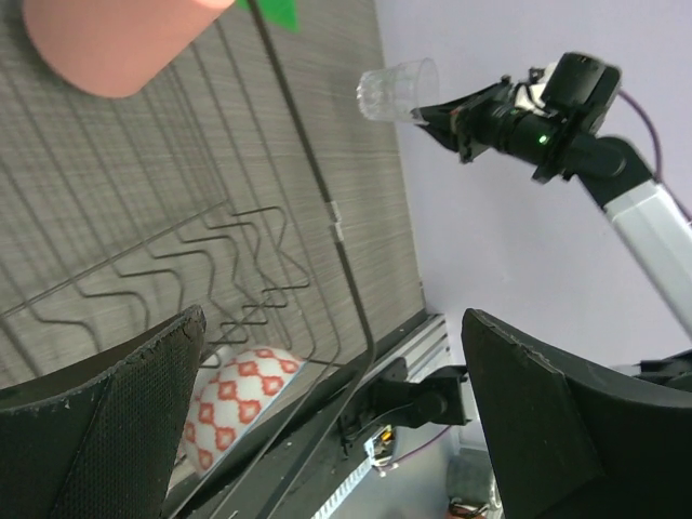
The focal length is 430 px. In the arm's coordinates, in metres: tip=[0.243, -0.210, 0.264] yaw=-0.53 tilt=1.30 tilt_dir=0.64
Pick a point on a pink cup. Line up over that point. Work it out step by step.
Pink cup: pixel (106, 45)
Where the gripper would land: (42, 333)
Offset right in the picture ≈ -0.020 m (measured parallel to the ground, though from here the point appears right of the landing spot)
Offset up in the picture ≈ 0.176 m
Picture right, in the arm's axes = (cos(yaw), sin(yaw)) = (cos(-0.53), sin(-0.53)) = (0.863, -0.506)
Picture up, in the arm's axes = (-sin(yaw), cos(yaw)) = (0.506, 0.863)
Move = offset right × picture right + offset up × picture up = -0.020 × (0.863, -0.506) + 0.176 × (0.506, 0.863) = (0.072, 0.162) m
Target = tip + move = (0.243, -0.210) + (0.072, 0.162) = (0.315, -0.048) m
Length of the move = √(0.072² + 0.162²) = 0.177 m
Lined up to begin with (within 0.02 m)? 0.177 ≥ 0.02, so no
